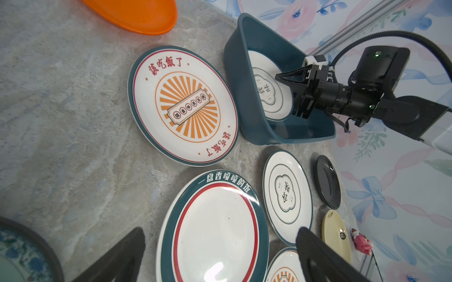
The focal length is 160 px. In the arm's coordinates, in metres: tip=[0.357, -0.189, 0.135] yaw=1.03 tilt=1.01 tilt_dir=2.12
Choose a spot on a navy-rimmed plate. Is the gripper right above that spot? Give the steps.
Navy-rimmed plate: pixel (214, 234)
Going straight down, the gripper lands at: (165, 223)
Error right in the picture ≈ 0.078 m
Error up in the picture ≈ -0.017 m
Picture right, in the arm's axes = (cos(yaw), sin(yaw)) = (cos(1.03), sin(1.03)) = (0.515, 0.857)
Picture up, in the arm's axes = (-sin(yaw), cos(yaw)) = (-0.857, 0.515)
Move = error right · picture right + error up · picture up = 0.078 · (0.515, 0.857) + (-0.017) · (-0.857, 0.515) = (0.055, 0.058) m
Target = tip + move = (0.357, -0.189) + (0.055, 0.058) = (0.412, -0.131) m
Length of the move = √(0.055² + 0.058²) = 0.080 m
Lined up (within 0.02 m)? 0.080 ≥ 0.02, so no
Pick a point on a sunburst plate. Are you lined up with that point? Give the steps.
Sunburst plate: pixel (183, 107)
Going straight down, the gripper lands at: (165, 223)
Error right in the picture ≈ 0.011 m
Error up in the picture ≈ 0.154 m
Picture right, in the arm's axes = (cos(yaw), sin(yaw)) = (cos(1.03), sin(1.03)) = (0.515, 0.857)
Picture up, in the arm's axes = (-sin(yaw), cos(yaw)) = (-0.857, 0.515)
Move = error right · picture right + error up · picture up = 0.011 · (0.515, 0.857) + 0.154 · (-0.857, 0.515) = (-0.126, 0.089) m
Target = tip + move = (0.357, -0.189) + (-0.126, 0.089) = (0.231, -0.100) m
Length of the move = √((-0.126)² + 0.089²) = 0.154 m
Lined up (within 0.02 m)? 0.154 ≥ 0.02, so no
